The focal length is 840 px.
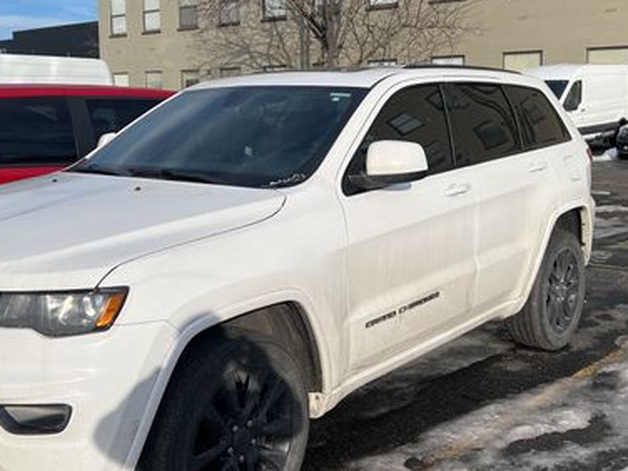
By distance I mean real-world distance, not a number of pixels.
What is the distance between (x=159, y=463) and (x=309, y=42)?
26.3 meters

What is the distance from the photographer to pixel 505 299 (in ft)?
15.9

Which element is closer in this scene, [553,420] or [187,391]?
[187,391]

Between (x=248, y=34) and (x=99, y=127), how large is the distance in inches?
1018

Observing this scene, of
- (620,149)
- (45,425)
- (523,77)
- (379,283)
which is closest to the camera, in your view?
(45,425)

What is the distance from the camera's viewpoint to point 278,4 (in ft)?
95.5

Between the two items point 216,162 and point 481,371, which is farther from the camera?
point 481,371

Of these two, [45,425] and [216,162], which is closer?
[45,425]

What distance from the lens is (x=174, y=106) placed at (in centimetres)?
461

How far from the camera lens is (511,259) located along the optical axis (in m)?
4.77

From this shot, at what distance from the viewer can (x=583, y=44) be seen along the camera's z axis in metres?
23.5

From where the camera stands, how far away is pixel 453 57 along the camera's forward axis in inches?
1028

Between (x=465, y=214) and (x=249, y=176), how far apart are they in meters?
1.22

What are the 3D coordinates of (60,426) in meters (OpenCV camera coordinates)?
(-0.79, 0.60, 2.64)

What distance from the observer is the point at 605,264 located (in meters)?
8.29

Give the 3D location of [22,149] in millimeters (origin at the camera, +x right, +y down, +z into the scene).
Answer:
(-1990, -588, 5715)

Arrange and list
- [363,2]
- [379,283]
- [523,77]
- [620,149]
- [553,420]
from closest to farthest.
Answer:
[379,283] < [553,420] < [523,77] < [620,149] < [363,2]

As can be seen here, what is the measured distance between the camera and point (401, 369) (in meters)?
5.13

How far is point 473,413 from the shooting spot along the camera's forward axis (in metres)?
4.46

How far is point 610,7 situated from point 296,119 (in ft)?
70.0

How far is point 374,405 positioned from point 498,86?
202cm

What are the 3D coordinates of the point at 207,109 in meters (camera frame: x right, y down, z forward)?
(-0.56, -0.66, 4.41)

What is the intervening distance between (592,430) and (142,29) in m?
34.5
